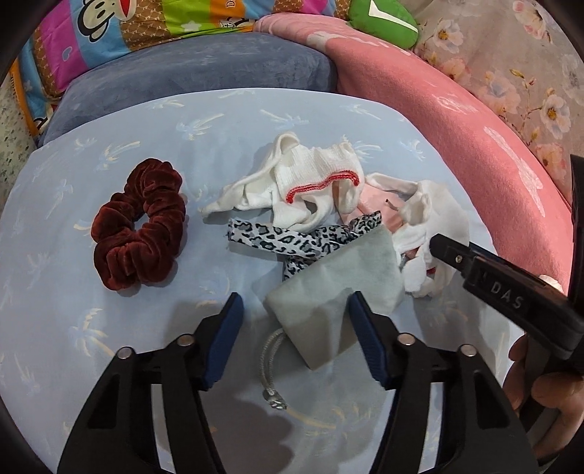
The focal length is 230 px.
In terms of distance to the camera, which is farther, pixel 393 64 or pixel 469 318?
pixel 393 64

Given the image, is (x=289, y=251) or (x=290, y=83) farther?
(x=290, y=83)

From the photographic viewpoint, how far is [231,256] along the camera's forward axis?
0.134m

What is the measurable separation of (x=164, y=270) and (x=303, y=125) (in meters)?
0.192

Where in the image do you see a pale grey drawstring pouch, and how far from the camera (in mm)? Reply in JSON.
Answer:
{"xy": [328, 287], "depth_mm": 112}

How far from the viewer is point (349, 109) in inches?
10.18

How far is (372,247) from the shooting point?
11.4 cm

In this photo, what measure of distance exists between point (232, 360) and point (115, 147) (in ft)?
0.747

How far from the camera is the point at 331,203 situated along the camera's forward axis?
0.484ft

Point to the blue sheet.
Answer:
[54, 328]

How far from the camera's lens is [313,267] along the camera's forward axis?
114 mm

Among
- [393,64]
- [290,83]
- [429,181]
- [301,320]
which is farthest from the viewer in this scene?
[290,83]

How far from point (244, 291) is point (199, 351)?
0.058 metres

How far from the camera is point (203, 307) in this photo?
0.116m

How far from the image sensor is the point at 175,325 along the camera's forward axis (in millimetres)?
107

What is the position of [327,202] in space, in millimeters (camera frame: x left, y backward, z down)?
(-20, -143, -23)

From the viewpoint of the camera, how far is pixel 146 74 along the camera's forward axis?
0.869ft

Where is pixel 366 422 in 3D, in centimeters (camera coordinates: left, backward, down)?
(-4.1, -9.7, 11.0)

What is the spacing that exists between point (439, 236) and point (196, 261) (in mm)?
162
